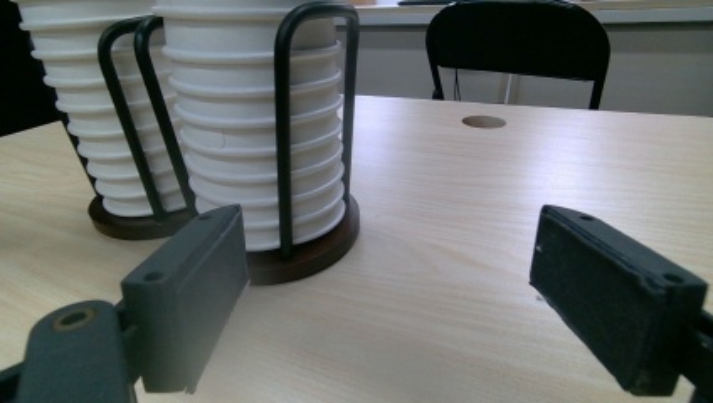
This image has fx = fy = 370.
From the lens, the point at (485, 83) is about 147.2 centimeters away.
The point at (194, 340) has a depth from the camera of 7.0 centimeters.
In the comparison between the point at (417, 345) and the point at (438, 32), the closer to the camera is the point at (417, 345).
